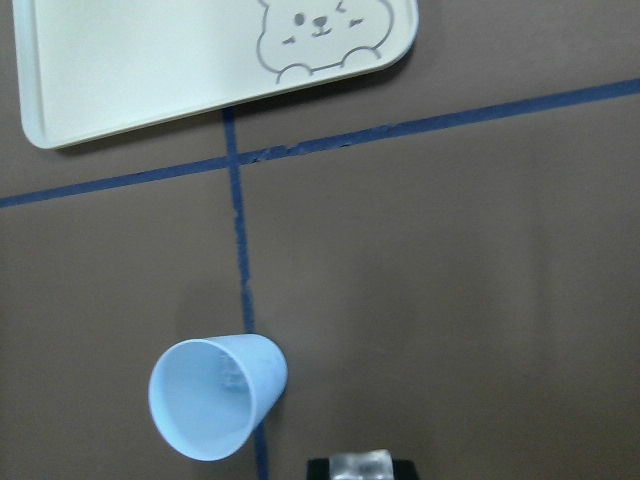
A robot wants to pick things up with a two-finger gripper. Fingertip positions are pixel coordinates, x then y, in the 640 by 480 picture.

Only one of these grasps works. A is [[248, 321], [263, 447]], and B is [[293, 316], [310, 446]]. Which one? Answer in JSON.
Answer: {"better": "A", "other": "misses"}

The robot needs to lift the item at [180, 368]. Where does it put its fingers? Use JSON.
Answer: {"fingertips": [[205, 326], [259, 440]]}

